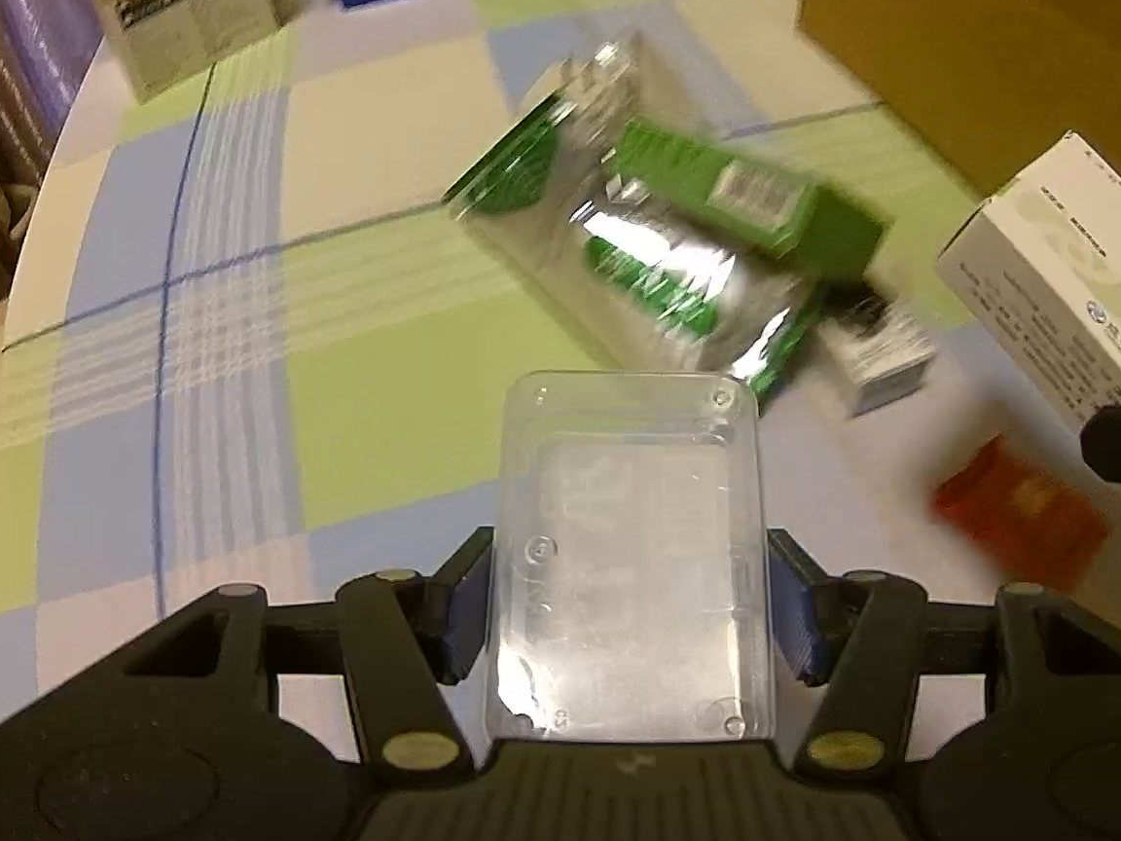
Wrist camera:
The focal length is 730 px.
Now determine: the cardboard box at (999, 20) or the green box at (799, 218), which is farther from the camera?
The cardboard box
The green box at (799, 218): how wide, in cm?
Roughly 3 centimeters
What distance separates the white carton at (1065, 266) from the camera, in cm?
Roughly 17 centimeters
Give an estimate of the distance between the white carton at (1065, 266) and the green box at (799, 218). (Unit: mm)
Roughly 102 millimeters
